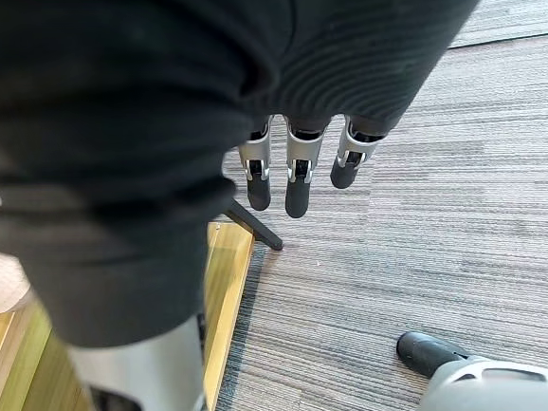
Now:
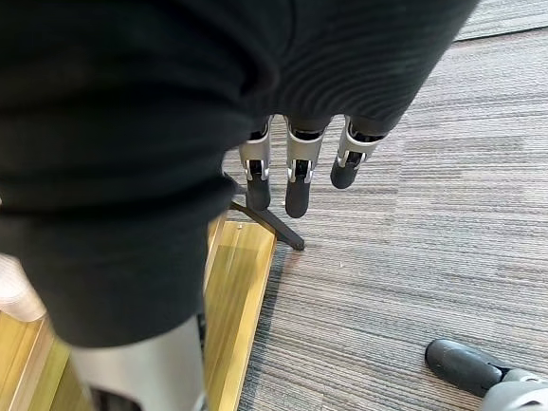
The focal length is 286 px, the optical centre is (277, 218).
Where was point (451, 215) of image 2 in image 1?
[419, 215]
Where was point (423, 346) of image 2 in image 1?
[395, 339]
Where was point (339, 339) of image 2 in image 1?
[316, 335]
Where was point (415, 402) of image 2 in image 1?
[388, 394]
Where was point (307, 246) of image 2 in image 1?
[285, 246]
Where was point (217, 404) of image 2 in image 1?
hidden
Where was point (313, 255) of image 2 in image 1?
[291, 255]
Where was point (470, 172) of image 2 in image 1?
[436, 174]
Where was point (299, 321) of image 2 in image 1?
[277, 319]
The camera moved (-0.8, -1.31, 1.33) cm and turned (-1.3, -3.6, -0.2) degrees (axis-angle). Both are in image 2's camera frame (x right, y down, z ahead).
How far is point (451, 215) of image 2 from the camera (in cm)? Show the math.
In image 1: (419, 215)
Lens distortion: small
Without the rotation = (419, 215) rotated by (1.3, 3.6, 0.2) degrees = (442, 209)
Shift in x = 442 - 451 = -9 px, too small to triangulate
Estimated depth ≈ 55.2 cm
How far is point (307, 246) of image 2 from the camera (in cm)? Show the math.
In image 1: (285, 246)
Lens distortion: small
Without the rotation = (285, 246) rotated by (1.3, 3.6, 0.2) degrees = (303, 240)
Shift in y = 240 - 246 = -6 px, too small to triangulate
Estimated depth ≈ 66.0 cm
